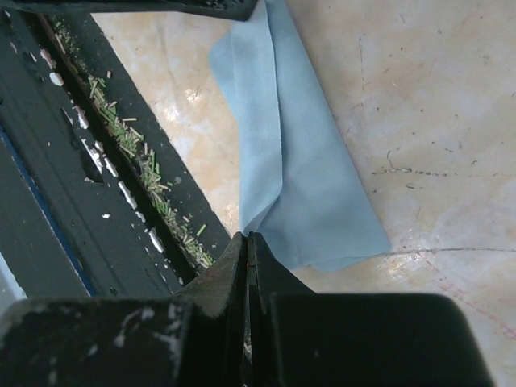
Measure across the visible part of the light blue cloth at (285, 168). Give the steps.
True size ≈ 13.5 cm
Edges: (227, 35), (330, 270)
Size in pixels = √((330 - 227)² + (270 - 35)²) = 257 px
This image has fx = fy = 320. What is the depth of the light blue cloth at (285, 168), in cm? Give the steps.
Distance from the camera = focal length · true size / size in pixels = 320 · 13.5 / 257 = 16.8 cm
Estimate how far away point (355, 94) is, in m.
0.152
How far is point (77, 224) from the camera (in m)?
0.207
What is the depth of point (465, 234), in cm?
14.3
